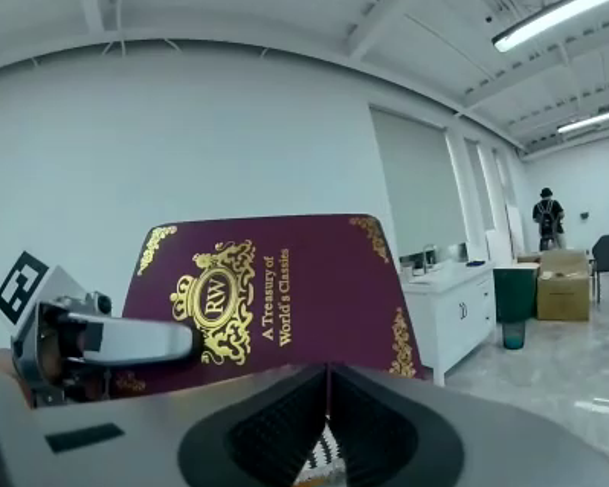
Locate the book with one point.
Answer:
(261, 299)

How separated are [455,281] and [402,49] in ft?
7.17

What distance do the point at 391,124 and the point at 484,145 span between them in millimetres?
2307

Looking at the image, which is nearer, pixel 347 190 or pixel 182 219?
pixel 182 219

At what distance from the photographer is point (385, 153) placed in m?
2.12

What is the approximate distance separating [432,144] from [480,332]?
2.27m

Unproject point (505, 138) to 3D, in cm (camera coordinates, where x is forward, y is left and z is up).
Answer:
(315.8, -369.9, 204.3)

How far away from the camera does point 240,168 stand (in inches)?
56.05

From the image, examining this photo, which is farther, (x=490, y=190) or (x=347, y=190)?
(x=490, y=190)

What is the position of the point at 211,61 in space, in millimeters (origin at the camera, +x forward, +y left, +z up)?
(1418, 713, 1341)

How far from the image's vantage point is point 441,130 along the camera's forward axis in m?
2.68

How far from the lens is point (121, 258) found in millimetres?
1101

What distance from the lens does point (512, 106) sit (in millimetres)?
2466

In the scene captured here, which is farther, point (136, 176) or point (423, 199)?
point (423, 199)

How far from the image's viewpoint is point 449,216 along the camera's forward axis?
8.084 ft

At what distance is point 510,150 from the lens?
353.1 cm

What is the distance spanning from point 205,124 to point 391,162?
1699 mm

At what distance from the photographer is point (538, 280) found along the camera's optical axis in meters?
1.71
